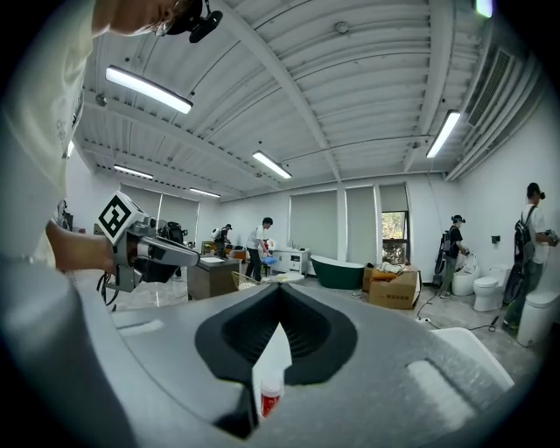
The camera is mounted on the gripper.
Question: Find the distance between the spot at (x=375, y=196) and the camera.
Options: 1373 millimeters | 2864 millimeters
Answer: 2864 millimeters

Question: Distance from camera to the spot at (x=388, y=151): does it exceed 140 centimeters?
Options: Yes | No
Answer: Yes

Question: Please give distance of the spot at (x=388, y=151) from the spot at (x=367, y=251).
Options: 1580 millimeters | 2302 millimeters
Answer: 2302 millimeters

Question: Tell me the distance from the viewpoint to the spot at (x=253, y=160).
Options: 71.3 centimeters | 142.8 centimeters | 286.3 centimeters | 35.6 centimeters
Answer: 286.3 centimeters

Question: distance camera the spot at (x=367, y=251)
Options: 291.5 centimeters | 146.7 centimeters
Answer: 291.5 centimeters

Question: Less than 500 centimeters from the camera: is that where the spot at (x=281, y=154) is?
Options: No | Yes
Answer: Yes

